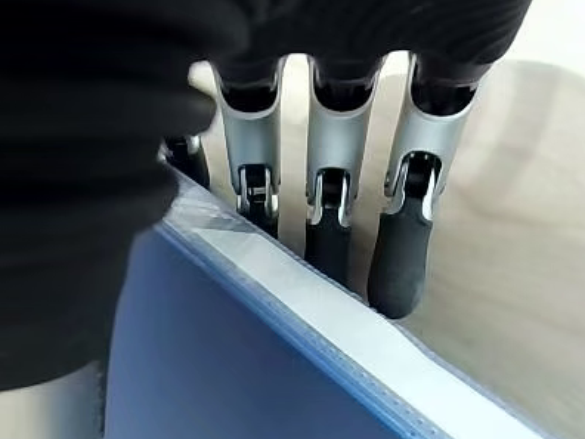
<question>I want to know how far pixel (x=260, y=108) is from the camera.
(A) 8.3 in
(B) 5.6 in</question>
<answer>B</answer>
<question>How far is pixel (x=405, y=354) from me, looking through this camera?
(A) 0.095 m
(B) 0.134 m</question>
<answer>A</answer>
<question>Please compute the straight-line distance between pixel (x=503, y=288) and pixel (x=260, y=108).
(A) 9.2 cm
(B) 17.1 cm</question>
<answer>A</answer>
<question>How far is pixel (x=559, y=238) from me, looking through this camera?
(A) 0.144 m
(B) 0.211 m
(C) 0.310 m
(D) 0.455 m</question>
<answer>A</answer>
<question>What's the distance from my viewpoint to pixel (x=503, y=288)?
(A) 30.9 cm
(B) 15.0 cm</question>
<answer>B</answer>
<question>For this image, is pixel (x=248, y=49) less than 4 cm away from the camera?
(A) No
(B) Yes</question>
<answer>A</answer>
